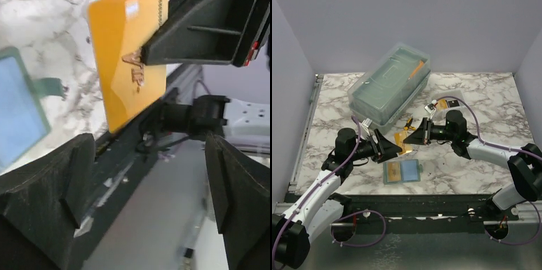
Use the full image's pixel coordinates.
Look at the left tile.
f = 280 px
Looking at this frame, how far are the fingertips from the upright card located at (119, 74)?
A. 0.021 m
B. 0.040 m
B. 0.040 m
